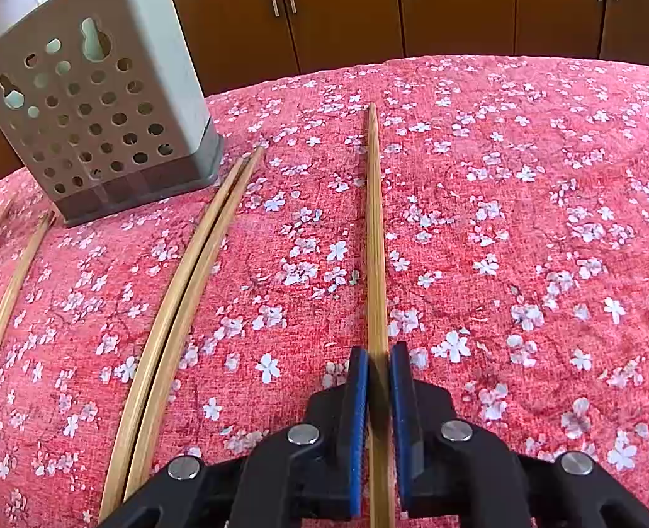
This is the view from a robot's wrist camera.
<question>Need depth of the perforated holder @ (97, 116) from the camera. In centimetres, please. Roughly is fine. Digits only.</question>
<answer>18</answer>
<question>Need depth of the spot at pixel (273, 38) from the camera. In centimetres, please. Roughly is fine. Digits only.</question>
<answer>120</answer>
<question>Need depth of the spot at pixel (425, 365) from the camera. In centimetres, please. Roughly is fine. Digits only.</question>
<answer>13</answer>
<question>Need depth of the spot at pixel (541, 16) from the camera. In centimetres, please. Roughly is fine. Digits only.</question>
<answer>104</answer>
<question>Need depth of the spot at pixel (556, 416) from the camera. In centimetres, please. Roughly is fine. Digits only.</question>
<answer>10</answer>
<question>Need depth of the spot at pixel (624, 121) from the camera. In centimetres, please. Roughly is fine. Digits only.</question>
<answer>20</answer>
